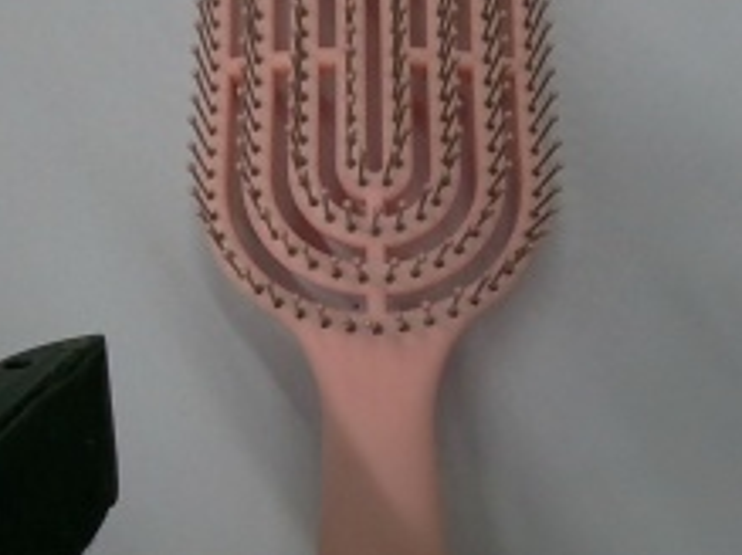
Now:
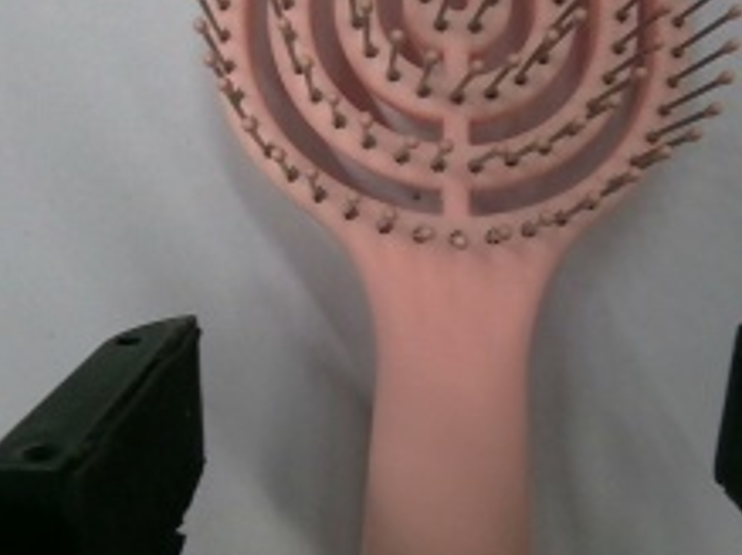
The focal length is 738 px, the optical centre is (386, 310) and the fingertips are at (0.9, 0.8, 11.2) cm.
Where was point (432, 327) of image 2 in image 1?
[367, 402]
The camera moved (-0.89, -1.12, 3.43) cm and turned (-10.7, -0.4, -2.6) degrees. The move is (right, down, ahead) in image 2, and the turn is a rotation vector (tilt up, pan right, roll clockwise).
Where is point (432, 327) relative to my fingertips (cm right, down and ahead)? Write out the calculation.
In image 1: (367, 402)
Lens distortion: small
Corrected for the turn = (367, 402) rotated by (10.7, 0.4, 2.6) degrees = (371, 263)
Disparity in y = 263 - 327 = -64 px
Pixels from centre = 263 - 310 = -47 px
Depth = (focal length · move down - pixels from centre · move ahead) / disparity = (738 · (-1.12) - (-47) · 3.43) / (-64) = (-826.56 - (-161.21)) / (-64) = -665.35 / (-64) = 10.4 cm
Right of the camera = (x - centre x) · depth / focal length = (432 - 386) · 10.4 / 738 = 0.6 cm
Down from the camera = (y - centre y) · depth / focal length = (327 - 310) · 10.4 / 738 = 0.2 cm
From the fingertips = (right, down, depth) - fingertips = (0.6, 0.2, 10.4) - (0.9, 0.8, 11.2) = (-0.3, -0.6, -0.8) cm
Between the fingers? yes
